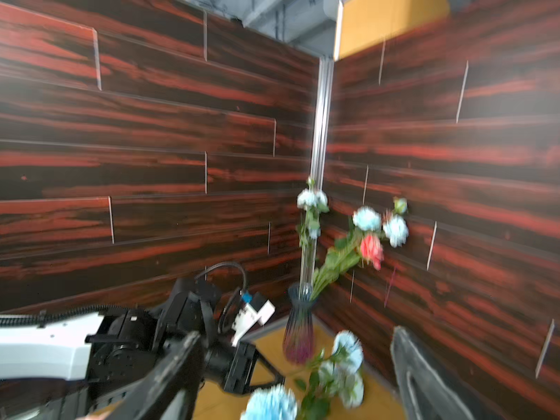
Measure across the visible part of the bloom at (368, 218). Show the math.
True span ≈ 7.1 cm
Edges: (352, 218), (380, 218)
Span in the image = 380 - 352 = 28 px
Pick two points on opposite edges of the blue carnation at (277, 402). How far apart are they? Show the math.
True span ≈ 6.2 cm
Edges: (247, 402), (296, 402)
Span in the image = 296 - 247 = 49 px
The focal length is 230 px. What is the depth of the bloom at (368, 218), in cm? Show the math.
Distance from the camera = focal length * true span / span in the image = 230 * 7.1 / 28 = 58.3 cm
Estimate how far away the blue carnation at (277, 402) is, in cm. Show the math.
Distance from the camera = focal length * true span / span in the image = 230 * 6.2 / 49 = 29.1 cm
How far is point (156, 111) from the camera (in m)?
0.601
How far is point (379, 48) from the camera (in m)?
0.677
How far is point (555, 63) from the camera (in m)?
0.403
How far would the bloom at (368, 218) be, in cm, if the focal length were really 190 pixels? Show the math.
Distance from the camera = focal length * true span / span in the image = 190 * 7.1 / 28 = 48.2 cm
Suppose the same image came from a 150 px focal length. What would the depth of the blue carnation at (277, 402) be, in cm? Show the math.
Distance from the camera = focal length * true span / span in the image = 150 * 6.2 / 49 = 19.0 cm
